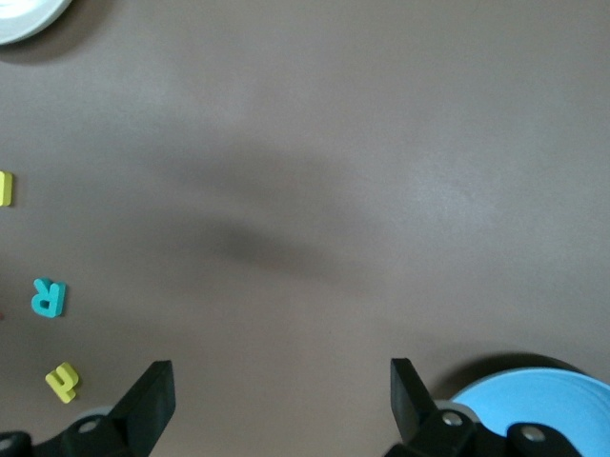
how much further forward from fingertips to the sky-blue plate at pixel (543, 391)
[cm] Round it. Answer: 14 cm in the pointing direction.
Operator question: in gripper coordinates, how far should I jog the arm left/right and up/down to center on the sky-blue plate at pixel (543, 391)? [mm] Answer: The gripper should go 216 mm right and 96 mm down.
